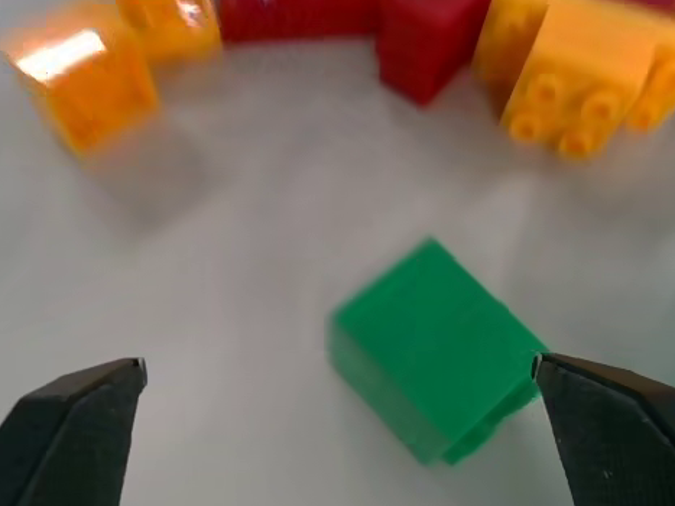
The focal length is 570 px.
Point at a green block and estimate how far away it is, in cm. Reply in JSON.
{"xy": [434, 353], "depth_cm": 12.4}
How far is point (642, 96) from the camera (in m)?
0.173
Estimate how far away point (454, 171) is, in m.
0.177
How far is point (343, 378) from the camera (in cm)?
15.2
